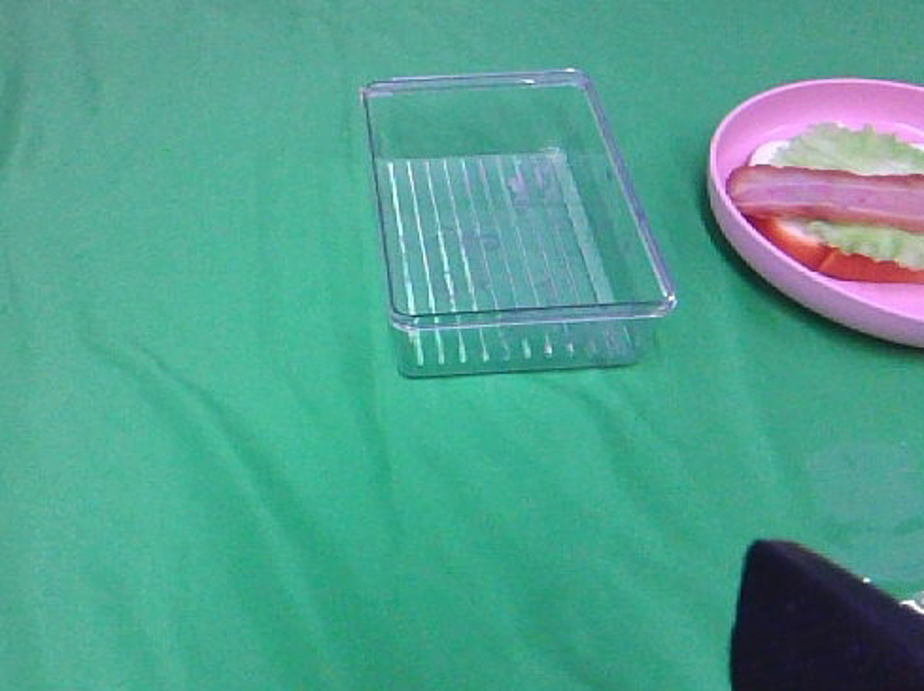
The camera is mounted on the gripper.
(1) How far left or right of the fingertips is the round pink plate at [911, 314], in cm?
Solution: right 26.9 cm
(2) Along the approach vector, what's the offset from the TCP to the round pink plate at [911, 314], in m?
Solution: approx. 0.324 m
